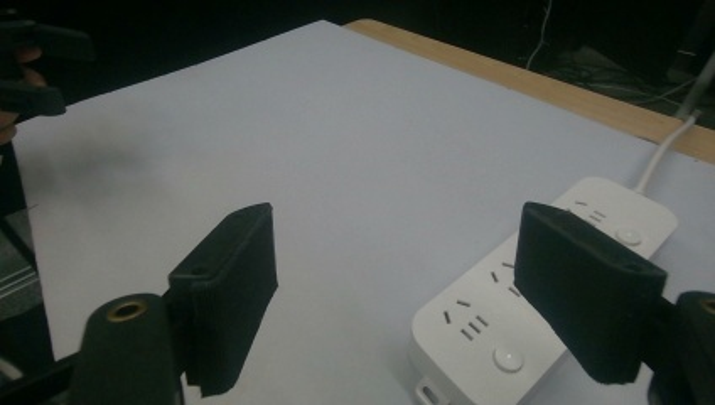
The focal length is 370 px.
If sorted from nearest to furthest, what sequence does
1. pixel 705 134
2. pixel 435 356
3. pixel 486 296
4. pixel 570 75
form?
pixel 435 356, pixel 486 296, pixel 705 134, pixel 570 75

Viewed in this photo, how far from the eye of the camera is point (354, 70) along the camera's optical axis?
0.52 metres

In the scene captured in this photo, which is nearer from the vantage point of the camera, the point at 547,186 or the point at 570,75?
the point at 547,186

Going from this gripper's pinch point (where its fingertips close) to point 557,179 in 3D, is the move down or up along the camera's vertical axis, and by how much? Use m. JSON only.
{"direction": "up", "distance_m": 0.027}

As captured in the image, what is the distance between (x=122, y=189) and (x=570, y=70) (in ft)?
6.29

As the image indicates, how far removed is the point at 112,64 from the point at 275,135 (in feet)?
1.10

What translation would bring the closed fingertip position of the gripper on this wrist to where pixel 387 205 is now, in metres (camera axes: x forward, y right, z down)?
(0.209, 0.017, -0.004)

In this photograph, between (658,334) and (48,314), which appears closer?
(658,334)

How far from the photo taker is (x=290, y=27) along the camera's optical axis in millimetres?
723

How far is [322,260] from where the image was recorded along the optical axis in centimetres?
28.3

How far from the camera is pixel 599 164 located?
336mm

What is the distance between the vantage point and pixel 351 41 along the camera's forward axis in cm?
60.0

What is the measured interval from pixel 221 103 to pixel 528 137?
1.219ft

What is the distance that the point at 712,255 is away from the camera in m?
0.26

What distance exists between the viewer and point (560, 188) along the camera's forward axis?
319 millimetres

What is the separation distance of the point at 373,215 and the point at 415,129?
0.446 ft

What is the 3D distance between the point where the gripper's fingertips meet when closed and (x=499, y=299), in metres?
0.14

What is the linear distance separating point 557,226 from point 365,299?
18.8 centimetres

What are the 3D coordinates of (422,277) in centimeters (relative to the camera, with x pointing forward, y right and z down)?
(26.6, 4.7, 5.5)

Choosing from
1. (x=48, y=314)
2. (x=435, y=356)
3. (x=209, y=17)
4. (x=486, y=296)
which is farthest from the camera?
(x=209, y=17)

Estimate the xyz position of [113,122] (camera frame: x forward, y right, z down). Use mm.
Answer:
(461, -308, -101)

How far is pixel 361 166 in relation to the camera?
36.2 cm

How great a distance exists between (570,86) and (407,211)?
0.31 m

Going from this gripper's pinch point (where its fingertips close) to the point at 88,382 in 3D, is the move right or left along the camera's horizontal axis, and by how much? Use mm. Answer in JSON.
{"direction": "left", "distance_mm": 43}

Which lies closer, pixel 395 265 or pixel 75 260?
pixel 395 265

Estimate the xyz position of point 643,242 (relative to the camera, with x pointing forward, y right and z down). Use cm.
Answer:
(23.5, 18.5, 2.6)

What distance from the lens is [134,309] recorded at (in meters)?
0.06
